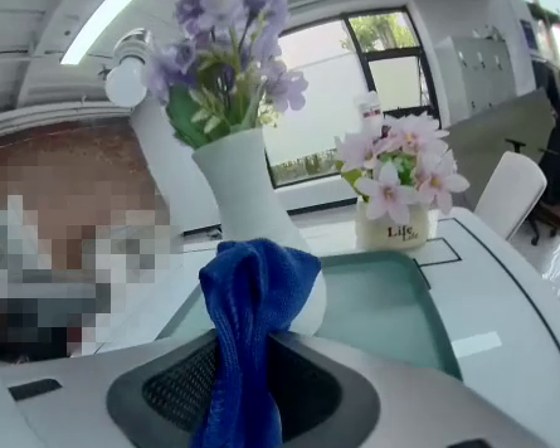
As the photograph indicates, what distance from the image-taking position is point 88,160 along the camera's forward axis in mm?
1905

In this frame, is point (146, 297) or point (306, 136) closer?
point (146, 297)

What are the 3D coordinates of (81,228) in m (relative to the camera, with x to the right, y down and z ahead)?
(-2.635, -0.005, 1.729)

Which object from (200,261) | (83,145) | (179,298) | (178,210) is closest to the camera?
(179,298)

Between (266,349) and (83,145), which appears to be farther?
(83,145)

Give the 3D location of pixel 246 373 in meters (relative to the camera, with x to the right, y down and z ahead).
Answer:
(-0.015, 0.074, 0.077)

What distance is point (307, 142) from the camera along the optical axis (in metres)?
2.80

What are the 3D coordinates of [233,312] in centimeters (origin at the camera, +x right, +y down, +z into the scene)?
(-2.1, 4.1, 8.1)

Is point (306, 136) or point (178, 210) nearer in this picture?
point (306, 136)

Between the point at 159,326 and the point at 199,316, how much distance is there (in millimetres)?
82

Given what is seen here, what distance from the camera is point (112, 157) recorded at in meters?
2.31

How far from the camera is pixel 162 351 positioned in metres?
0.06

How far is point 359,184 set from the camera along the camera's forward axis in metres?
0.24

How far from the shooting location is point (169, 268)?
17.65 inches

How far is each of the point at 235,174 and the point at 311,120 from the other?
296.7 cm

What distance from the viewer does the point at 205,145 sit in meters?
0.12

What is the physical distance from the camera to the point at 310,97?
2.53m

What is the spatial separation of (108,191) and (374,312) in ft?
11.23

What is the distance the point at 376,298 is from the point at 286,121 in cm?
297.0

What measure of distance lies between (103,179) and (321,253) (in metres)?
3.35

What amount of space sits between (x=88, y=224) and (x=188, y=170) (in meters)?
1.79

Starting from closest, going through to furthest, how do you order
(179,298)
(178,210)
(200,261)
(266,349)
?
(266,349) → (179,298) → (200,261) → (178,210)

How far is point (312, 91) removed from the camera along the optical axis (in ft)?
8.15
